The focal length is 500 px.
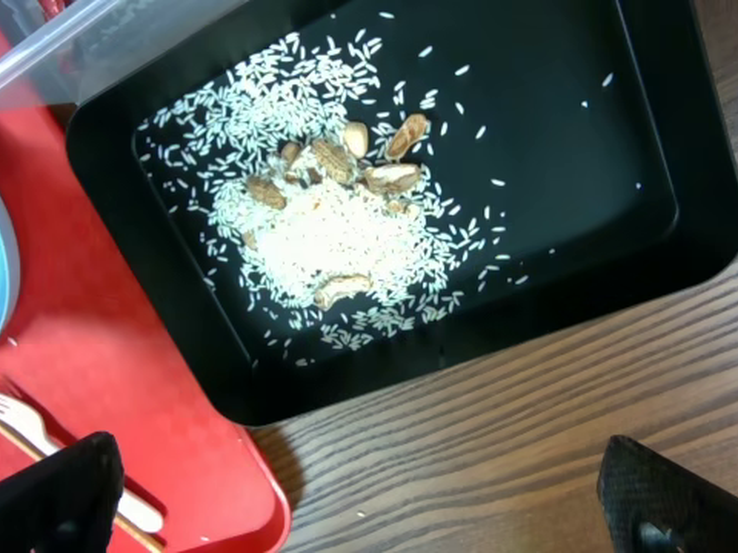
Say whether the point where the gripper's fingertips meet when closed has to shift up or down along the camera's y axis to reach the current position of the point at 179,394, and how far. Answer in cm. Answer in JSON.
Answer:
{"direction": "down", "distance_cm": 4.2}

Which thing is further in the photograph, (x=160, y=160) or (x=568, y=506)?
(x=568, y=506)

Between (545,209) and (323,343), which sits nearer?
(545,209)

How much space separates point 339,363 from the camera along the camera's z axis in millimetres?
295

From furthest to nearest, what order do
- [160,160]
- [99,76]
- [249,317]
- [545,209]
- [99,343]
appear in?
[99,343] > [249,317] > [160,160] > [545,209] > [99,76]

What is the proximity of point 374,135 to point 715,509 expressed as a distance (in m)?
0.215

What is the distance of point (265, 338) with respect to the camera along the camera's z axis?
30.0 cm

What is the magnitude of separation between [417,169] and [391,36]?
0.064m

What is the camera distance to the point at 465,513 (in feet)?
1.066

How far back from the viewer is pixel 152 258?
0.268 meters

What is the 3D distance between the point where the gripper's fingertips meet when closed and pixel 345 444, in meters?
0.238

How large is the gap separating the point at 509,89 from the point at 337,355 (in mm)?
171

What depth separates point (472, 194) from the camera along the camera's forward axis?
0.834 ft

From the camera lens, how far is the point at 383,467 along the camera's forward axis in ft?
1.058

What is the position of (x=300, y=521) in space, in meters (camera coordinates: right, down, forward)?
(-0.048, 0.171, 0.347)

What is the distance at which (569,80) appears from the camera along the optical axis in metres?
0.232

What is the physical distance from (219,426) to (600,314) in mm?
241

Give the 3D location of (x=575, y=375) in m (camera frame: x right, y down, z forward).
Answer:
(0.117, 0.056, 0.283)

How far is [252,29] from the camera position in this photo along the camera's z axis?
227mm

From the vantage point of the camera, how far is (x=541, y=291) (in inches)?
10.40

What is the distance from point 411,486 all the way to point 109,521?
0.261 meters

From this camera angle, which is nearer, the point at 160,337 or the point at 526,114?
the point at 526,114

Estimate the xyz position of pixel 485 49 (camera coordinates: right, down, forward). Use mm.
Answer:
(54, -106, 232)

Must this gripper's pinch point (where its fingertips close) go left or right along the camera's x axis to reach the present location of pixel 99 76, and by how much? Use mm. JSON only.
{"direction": "left", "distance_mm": 118}

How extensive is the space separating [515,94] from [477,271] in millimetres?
90

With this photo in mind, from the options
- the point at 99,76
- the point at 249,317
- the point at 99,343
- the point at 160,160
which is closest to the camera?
the point at 99,76

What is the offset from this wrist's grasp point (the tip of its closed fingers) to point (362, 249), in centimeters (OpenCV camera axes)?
(-0.2, -4.9, 17.4)
